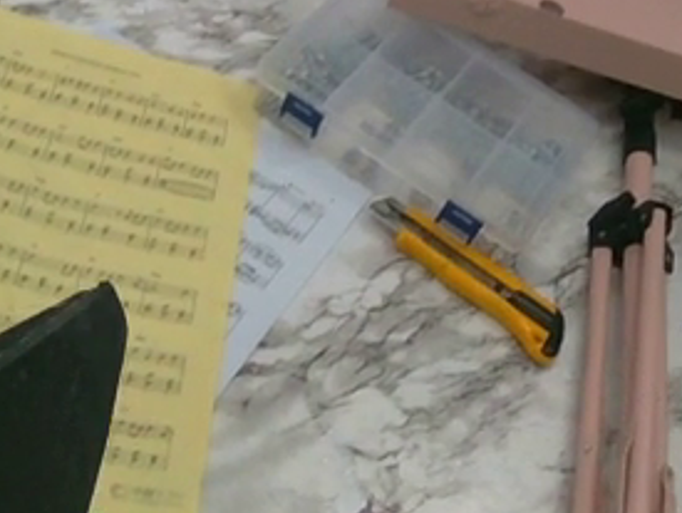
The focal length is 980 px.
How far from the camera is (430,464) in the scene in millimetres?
537

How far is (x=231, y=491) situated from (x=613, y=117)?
410 mm

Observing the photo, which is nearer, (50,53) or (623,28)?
(50,53)

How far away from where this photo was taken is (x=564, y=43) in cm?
64.3

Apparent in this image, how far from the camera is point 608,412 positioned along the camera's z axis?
1.919 ft

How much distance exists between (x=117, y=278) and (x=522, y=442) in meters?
0.243

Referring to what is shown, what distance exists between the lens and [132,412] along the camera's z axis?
1.672ft

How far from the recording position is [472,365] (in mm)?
576

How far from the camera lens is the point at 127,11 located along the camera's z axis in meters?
0.656

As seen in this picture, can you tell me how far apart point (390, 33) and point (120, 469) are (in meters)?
0.327

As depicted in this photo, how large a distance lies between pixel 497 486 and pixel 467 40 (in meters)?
0.304

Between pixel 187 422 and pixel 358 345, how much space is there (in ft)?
0.350

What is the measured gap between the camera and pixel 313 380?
54.6cm

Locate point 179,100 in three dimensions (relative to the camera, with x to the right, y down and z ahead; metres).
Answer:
(-0.100, -0.099, 0.622)

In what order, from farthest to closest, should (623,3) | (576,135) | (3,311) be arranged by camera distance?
(623,3) > (576,135) > (3,311)

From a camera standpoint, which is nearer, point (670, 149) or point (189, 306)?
point (189, 306)

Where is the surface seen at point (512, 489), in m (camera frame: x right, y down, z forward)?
(0.096, 0.129, 0.540)

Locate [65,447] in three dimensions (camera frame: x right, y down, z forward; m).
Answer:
(-0.036, 0.025, 0.134)

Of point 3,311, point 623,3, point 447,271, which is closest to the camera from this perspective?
point 3,311

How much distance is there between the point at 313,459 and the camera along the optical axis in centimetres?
52.3

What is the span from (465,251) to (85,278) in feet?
0.726

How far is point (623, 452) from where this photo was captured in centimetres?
51.2

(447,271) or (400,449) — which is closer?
(400,449)
